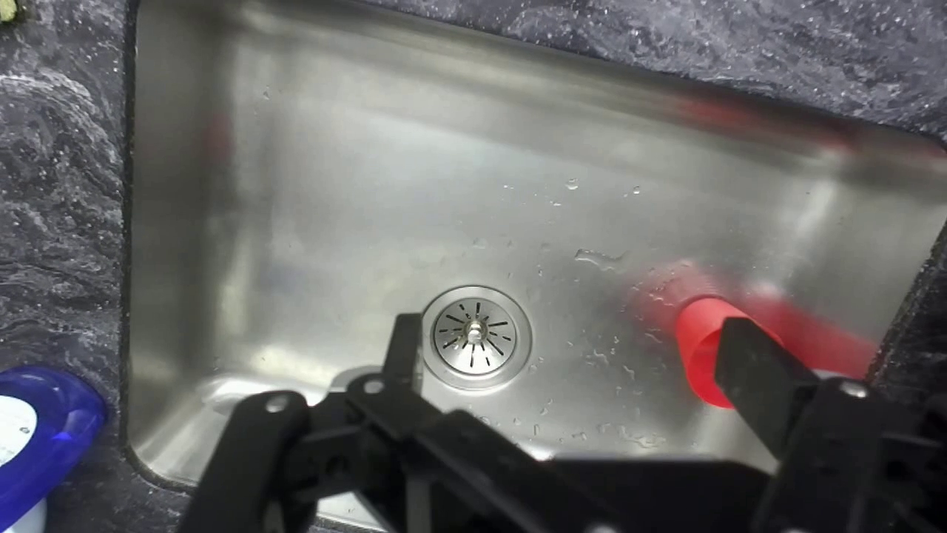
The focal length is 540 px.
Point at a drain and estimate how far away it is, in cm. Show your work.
Pixel: (475, 320)
Endpoints: (431, 338), (530, 336)
Apparent span = sqrt((530 - 431)**2 + (338 - 336)**2) = 99 px
Physical span ~ 9.8 cm
Depth = focal length * physical span / apparent span = 540 * 9.8 / 99 = 53.5 cm
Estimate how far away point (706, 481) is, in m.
0.091
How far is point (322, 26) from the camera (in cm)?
44.9
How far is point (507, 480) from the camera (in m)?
0.081
